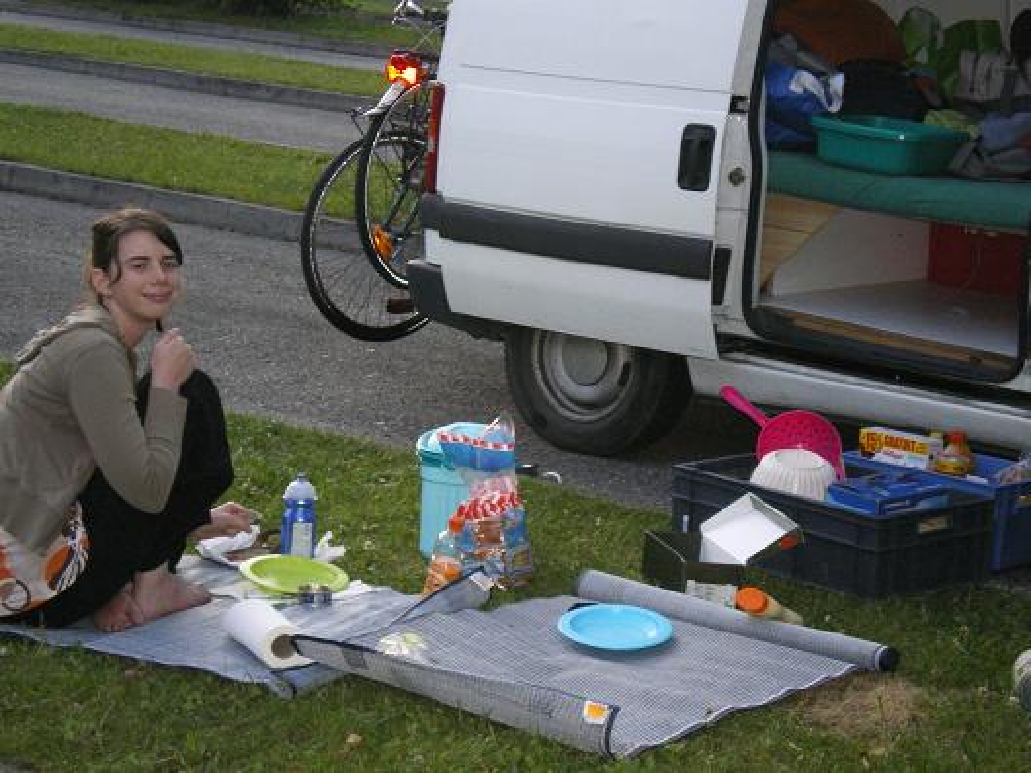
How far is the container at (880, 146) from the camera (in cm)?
691.7
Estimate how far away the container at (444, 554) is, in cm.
554.2
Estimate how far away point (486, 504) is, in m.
5.62
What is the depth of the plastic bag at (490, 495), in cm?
567.8
